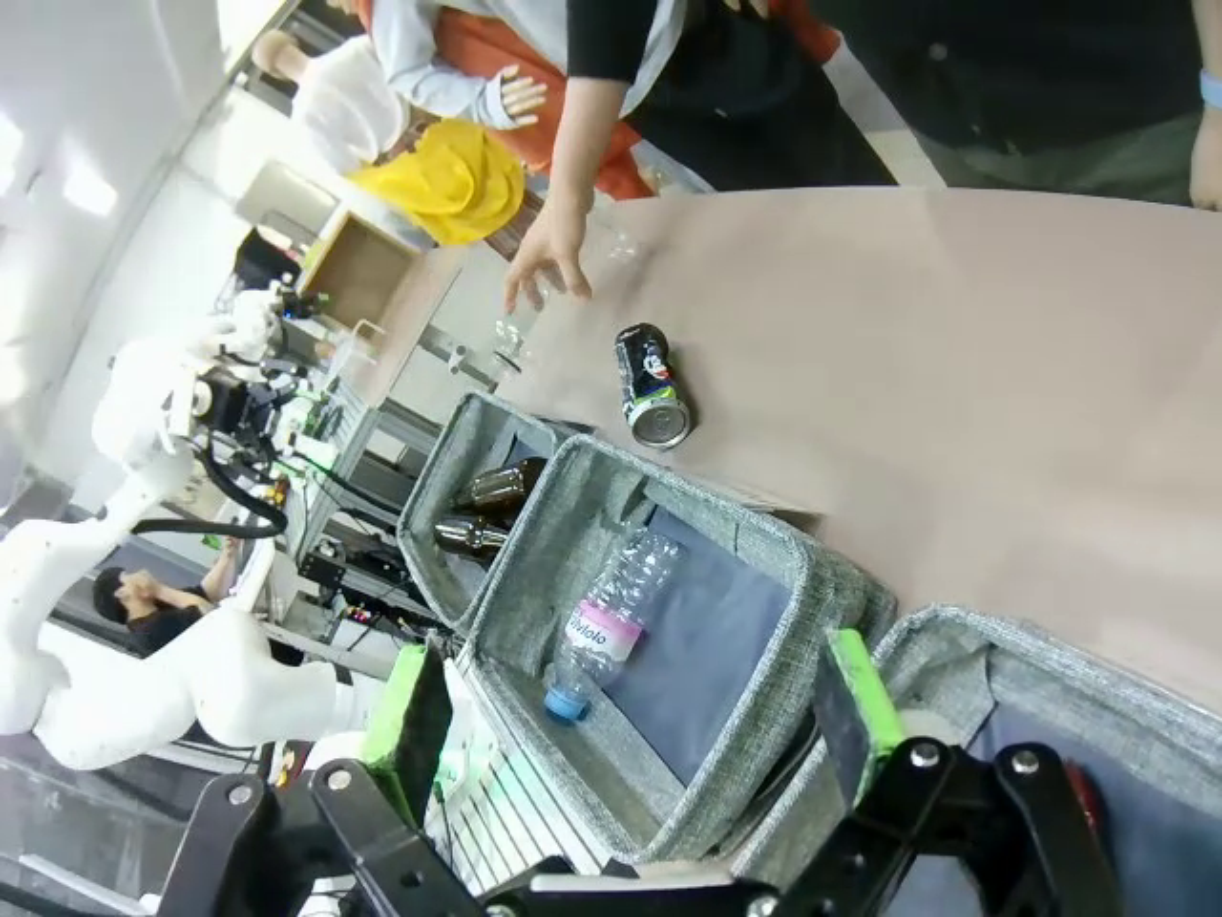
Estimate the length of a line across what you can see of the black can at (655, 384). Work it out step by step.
True size: about 5.2 cm
Endpoints: (623, 396), (675, 378)
Size in the image = sqrt((675 - 623)^2 + (396 - 378)^2) = 55 px
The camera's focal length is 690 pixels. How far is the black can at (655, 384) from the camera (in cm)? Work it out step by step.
Distance = focal length * true size / size in the image = 690 * 5.2 / 55 = 65.2 cm
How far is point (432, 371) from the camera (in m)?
2.061
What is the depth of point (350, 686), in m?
0.832
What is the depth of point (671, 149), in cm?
112.4
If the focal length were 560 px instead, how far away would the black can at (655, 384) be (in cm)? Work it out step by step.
Distance = focal length * true size / size in the image = 560 * 5.2 / 55 = 52.9 cm
